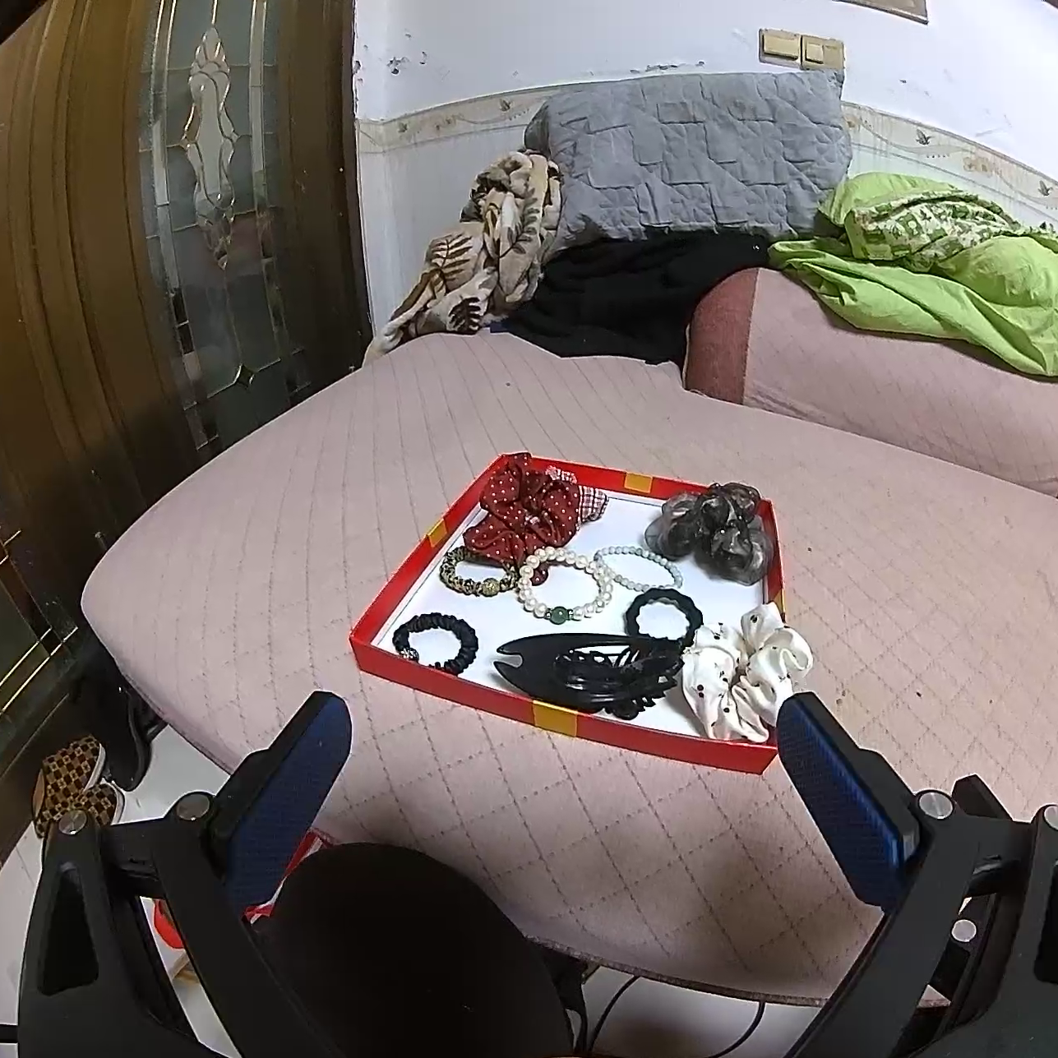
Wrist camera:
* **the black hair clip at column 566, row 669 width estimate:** 44 mm.
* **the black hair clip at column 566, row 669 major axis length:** 103 mm.
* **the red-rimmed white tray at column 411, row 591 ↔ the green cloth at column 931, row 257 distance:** 865 mm.
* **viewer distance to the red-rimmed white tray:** 358 mm.
